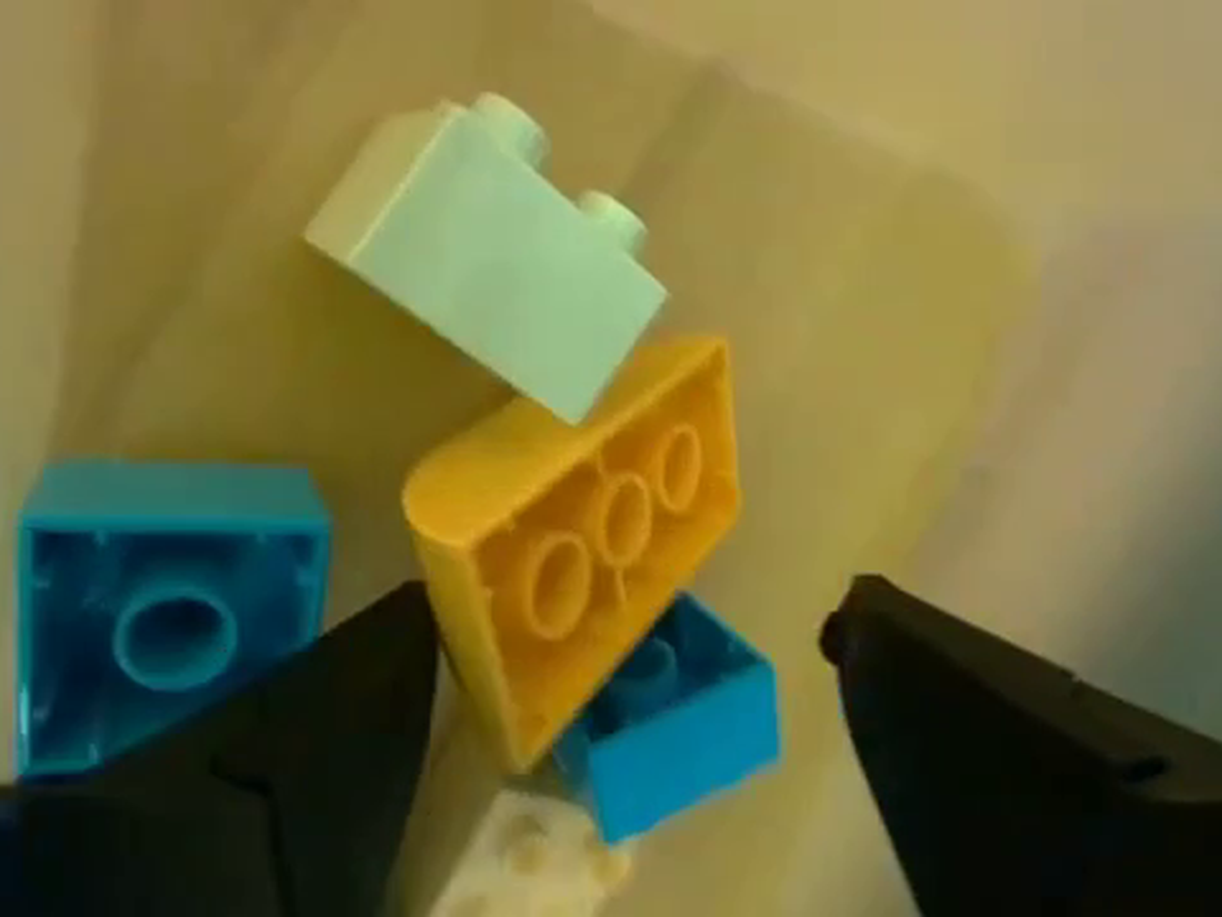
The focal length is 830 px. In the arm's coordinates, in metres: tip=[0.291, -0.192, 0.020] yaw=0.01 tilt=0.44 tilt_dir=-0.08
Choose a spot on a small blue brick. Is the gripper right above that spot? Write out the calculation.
Small blue brick: at (668, 714)
Going straight down, the gripper lands at: (635, 610)
Offset right in the picture ≈ 0.004 m
Offset up in the picture ≈ -0.016 m
Picture right, in the arm's axes = (cos(yaw), sin(yaw)) = (cos(0.01), sin(0.01)) = (1.000, 0.010)
Picture up, in the arm's axes = (-sin(yaw), cos(yaw)) = (-0.010, 1.000)
Move = offset right × picture right + offset up × picture up = 0.004 × (1.000, 0.010) + (-0.016) × (-0.010, 1.000) = (0.004, -0.016) m
Target = tip + move = (0.291, -0.192) + (0.004, -0.016) = (0.295, -0.208) m
Distance to move = √(0.004² + (-0.016)²) = 0.016 m
Lined up (within 0.02 m)? 0.016 < 0.02, so yes
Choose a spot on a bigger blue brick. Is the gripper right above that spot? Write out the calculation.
Bigger blue brick: at (166, 612)
Going straight down, the gripper lands at: (635, 610)
Offset right in the picture ≈ -0.056 m
Offset up in the picture ≈ 0.008 m
Picture right, in the arm's axes = (cos(yaw), sin(yaw)) = (cos(0.01), sin(0.01)) = (1.000, 0.010)
Picture up, in the arm's axes = (-sin(yaw), cos(yaw)) = (-0.010, 1.000)
Move = offset right × picture right + offset up × picture up = -0.056 × (1.000, 0.010) + 0.008 × (-0.010, 1.000) = (-0.056, 0.007) m
Target = tip + move = (0.291, -0.192) + (-0.056, 0.007) = (0.235, -0.185) m
Distance to move = √((-0.056)² + 0.007²) = 0.056 m
Lined up (within 0.02 m)? 0.056 ≥ 0.02, so no
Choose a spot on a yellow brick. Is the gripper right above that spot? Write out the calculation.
Yellow brick: at (579, 551)
Going straight down, the gripper lands at: (635, 610)
Offset right in the picture ≈ -0.011 m
Offset up in the picture ≈ 0.013 m
Picture right, in the arm's axes = (cos(yaw), sin(yaw)) = (cos(0.01), sin(0.01)) = (1.000, 0.010)
Picture up, in the arm's axes = (-sin(yaw), cos(yaw)) = (-0.010, 1.000)
Move = offset right × picture right + offset up × picture up = -0.011 × (1.000, 0.010) + 0.013 × (-0.010, 1.000) = (-0.011, 0.013) m
Target = tip + move = (0.291, -0.192) + (-0.011, 0.013) = (0.280, -0.179) m
Distance to move = √((-0.011)² + 0.013²) = 0.017 m
Lined up (within 0.02 m)? 0.017 < 0.02, so yes
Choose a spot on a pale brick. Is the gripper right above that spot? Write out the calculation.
Pale brick: at (490, 255)
Going straight down, the gripper lands at: (635, 610)
Offset right in the picture ≈ -0.020 m
Offset up in the picture ≈ 0.047 m
Picture right, in the arm's axes = (cos(yaw), sin(yaw)) = (cos(0.01), sin(0.01)) = (1.000, 0.010)
Picture up, in the arm's axes = (-sin(yaw), cos(yaw)) = (-0.010, 1.000)
Move = offset right × picture right + offset up × picture up = -0.020 × (1.000, 0.010) + 0.047 × (-0.010, 1.000) = (-0.020, 0.047) m
Target = tip + move = (0.291, -0.192) + (-0.020, 0.047) = (0.271, -0.145) m
Distance to move = √((-0.020)² + 0.047²) = 0.051 m
Lined up (within 0.02 m)? 0.051 ≥ 0.02, so no
